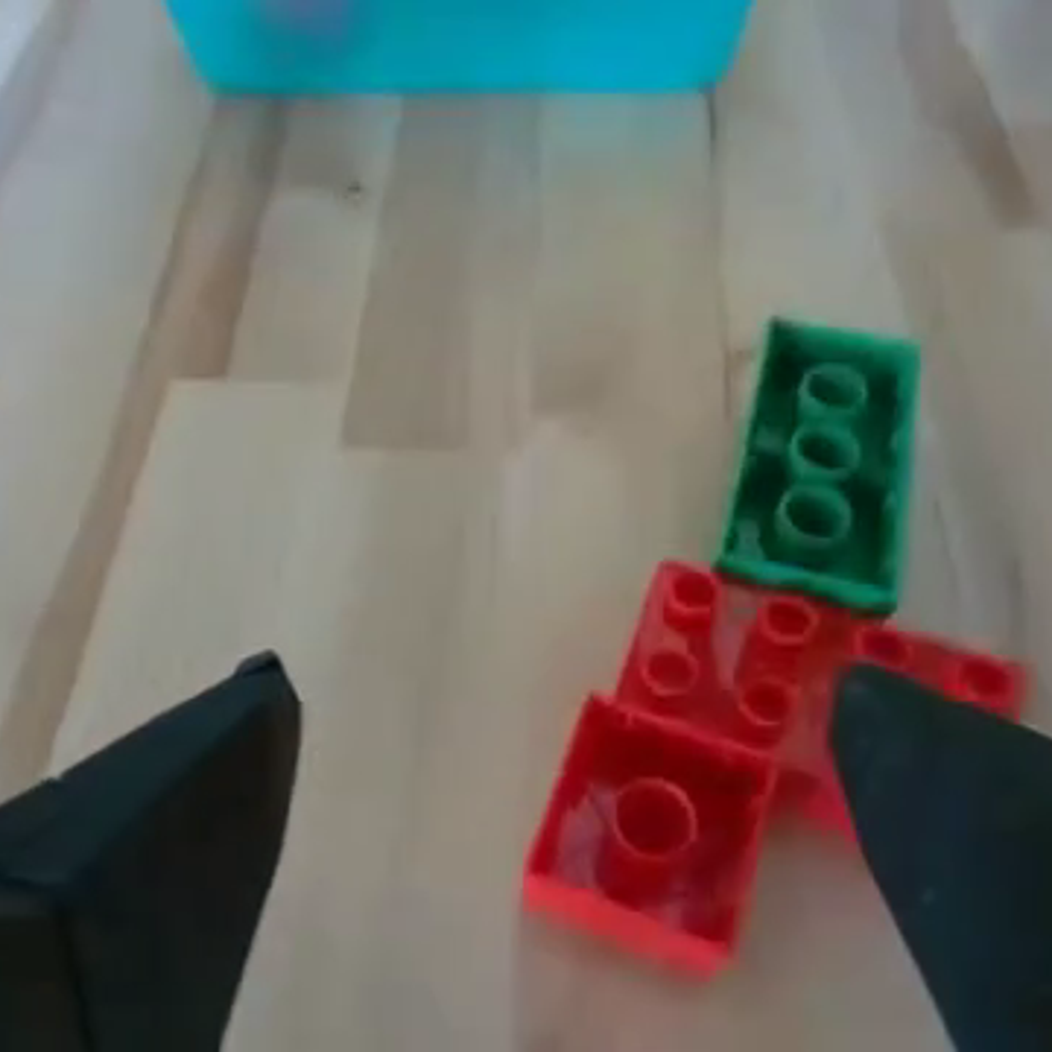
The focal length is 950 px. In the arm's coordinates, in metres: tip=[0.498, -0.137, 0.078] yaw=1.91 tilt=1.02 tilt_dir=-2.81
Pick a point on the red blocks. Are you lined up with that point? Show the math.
Red blocks: at (670, 790)
Going straight down, the gripper lands at: (547, 850)
Offset right in the picture: about 0.020 m
Offset up in the picture: about 0.008 m
Picture right, in the arm's axes = (cos(yaw), sin(yaw)) = (cos(1.91), sin(1.91)) = (-0.333, 0.943)
Picture up, in the arm's axes = (-sin(yaw), cos(yaw)) = (-0.943, -0.333)
Move = offset right * picture right + offset up * picture up = 0.020 * (-0.333, 0.943) + 0.008 * (-0.943, -0.333) = (-0.014, 0.016) m
Target = tip + move = (0.498, -0.137) + (-0.014, 0.016) = (0.484, -0.121) m
Distance to move = sqrt((-0.014)^2 + 0.016^2) = 0.021 m
Lined up (within 0.02 m)? 0.021 >= 0.02, so no
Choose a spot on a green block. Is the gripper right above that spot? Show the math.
Green block: at (819, 451)
Going straight down, the gripper lands at: (547, 850)
Offset right in the picture: about 0.056 m
Offset up in the picture: about 0.074 m
Picture right, in the arm's axes = (cos(yaw), sin(yaw)) = (cos(1.91), sin(1.91)) = (-0.333, 0.943)
Picture up, in the arm's axes = (-sin(yaw), cos(yaw)) = (-0.943, -0.333)
Move = offset right * picture right + offset up * picture up = 0.056 * (-0.333, 0.943) + 0.074 * (-0.943, -0.333) = (-0.088, 0.028) m
Target = tip + move = (0.498, -0.137) + (-0.088, 0.028) = (0.410, -0.109) m
Distance to move = sqrt((-0.088)^2 + 0.028^2) = 0.092 m
Lined up (within 0.02 m)? 0.092 >= 0.02, so no
